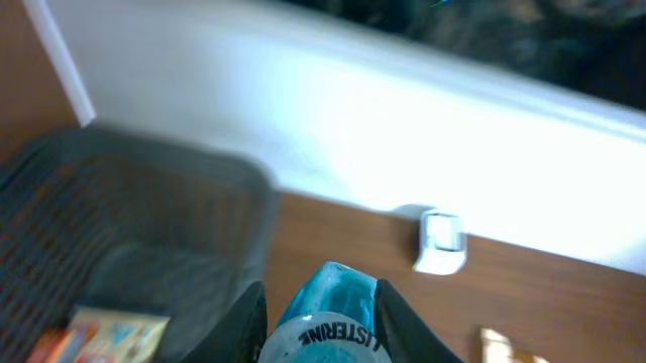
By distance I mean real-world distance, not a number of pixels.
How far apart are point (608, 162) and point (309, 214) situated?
61.1 centimetres

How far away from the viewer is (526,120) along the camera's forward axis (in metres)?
0.580

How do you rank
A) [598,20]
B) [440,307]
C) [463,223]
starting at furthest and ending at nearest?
[463,223] > [440,307] > [598,20]

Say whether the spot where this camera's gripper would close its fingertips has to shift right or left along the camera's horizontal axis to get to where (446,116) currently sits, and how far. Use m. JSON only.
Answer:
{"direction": "right", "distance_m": 0.223}

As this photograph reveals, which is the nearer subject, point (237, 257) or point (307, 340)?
point (307, 340)

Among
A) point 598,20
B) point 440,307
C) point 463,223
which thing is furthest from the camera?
point 463,223

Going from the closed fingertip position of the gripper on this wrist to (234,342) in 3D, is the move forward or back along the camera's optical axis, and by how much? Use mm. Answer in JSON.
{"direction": "back", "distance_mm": 33}

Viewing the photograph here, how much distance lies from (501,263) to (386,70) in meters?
0.574

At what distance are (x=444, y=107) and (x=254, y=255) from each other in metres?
0.418

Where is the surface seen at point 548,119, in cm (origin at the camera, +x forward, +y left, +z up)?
(57.5, -39.8, 11.2)

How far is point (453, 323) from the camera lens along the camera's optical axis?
67.3cm

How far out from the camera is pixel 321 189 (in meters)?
0.782

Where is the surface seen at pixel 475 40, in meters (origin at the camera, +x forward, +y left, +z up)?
(0.531, -0.248, 0.232)

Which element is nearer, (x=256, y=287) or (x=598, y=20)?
(x=256, y=287)

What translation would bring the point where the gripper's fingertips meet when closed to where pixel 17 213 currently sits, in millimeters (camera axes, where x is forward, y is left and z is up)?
(272, 346, -1)

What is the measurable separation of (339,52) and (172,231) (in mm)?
410

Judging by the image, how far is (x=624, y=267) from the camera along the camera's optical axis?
2.925ft

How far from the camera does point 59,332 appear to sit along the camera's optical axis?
464 millimetres

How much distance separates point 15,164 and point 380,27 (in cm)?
52.2

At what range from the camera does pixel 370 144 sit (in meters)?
0.661

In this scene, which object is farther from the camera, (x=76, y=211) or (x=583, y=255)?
(x=583, y=255)

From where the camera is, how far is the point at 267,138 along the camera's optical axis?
67.9 cm

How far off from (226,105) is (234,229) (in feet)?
0.810

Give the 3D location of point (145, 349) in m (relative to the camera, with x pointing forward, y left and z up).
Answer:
(0.479, 0.263, -0.247)

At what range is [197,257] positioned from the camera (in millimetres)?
600

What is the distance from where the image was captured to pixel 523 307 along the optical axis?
73.8 centimetres

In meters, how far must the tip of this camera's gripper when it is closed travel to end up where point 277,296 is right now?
0.566
